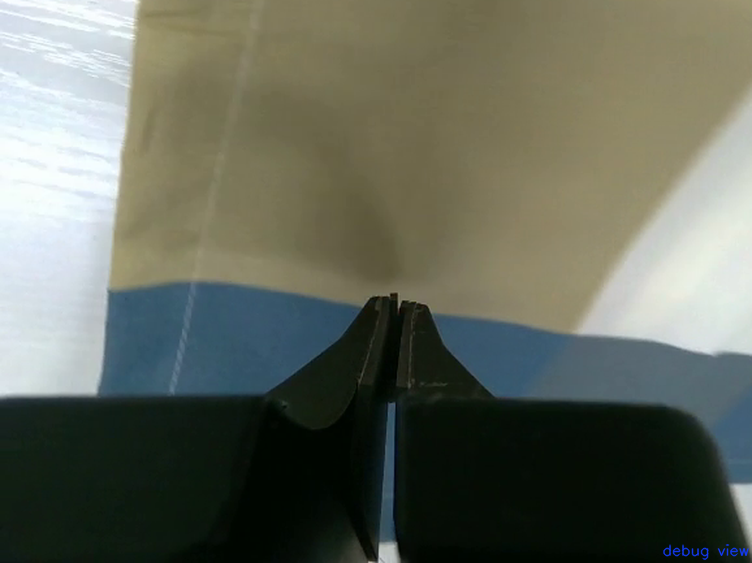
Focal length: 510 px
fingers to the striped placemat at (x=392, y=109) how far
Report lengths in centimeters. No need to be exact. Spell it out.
Six centimetres
